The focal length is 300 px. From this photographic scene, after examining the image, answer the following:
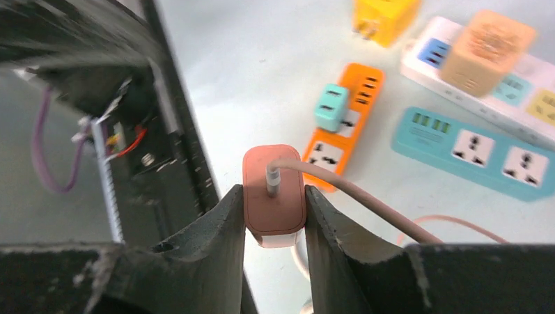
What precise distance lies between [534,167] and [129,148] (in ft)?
1.637

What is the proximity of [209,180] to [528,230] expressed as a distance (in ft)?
1.226

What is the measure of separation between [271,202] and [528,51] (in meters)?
0.413

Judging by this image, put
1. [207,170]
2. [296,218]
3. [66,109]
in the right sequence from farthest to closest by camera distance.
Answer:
[66,109] > [207,170] > [296,218]

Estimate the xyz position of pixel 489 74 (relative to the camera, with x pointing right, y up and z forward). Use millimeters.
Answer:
(205, 80, 286)

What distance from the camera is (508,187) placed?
30.7cm

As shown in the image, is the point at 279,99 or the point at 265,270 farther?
the point at 279,99

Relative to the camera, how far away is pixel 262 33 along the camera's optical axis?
45.5 centimetres

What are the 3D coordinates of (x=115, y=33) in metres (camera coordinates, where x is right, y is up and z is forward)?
(-0.052, 0.039, 0.095)

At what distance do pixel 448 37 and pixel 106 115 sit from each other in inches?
16.84

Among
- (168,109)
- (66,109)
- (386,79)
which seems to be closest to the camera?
(386,79)

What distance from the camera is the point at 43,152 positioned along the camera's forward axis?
0.481 metres

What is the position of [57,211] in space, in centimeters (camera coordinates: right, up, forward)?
(-33.0, -8.1, 44.3)

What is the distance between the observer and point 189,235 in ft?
0.270

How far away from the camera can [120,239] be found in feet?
1.329

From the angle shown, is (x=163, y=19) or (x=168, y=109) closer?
(x=168, y=109)

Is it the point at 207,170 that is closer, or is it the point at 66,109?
the point at 207,170

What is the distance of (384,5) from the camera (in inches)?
14.01

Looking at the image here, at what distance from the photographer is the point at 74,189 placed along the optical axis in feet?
1.468

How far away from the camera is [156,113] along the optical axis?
449mm

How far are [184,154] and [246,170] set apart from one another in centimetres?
31.3

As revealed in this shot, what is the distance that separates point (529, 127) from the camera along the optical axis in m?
0.312

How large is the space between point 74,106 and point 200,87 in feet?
0.558
